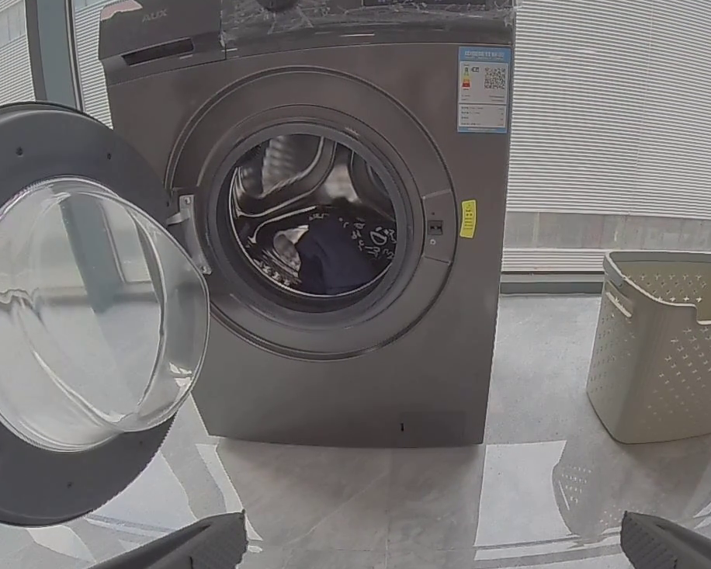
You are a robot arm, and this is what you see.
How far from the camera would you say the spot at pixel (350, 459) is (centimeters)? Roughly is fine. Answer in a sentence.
In this image, the depth of the spot at pixel (350, 459) is roughly 77 centimeters.
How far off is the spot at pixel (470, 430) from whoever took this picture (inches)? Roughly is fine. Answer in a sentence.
The z-distance from the camera to the spot at pixel (470, 430) is 28 inches.
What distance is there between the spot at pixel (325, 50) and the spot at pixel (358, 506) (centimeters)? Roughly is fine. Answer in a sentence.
Taking depth into account, the spot at pixel (325, 50) and the spot at pixel (358, 506) are 72 centimeters apart.
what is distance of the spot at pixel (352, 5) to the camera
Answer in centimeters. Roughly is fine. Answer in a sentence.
The depth of the spot at pixel (352, 5) is 44 centimeters.
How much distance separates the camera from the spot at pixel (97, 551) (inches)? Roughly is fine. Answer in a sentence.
The distance between the lens and the spot at pixel (97, 551) is 23 inches.
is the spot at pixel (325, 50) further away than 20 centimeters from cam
yes
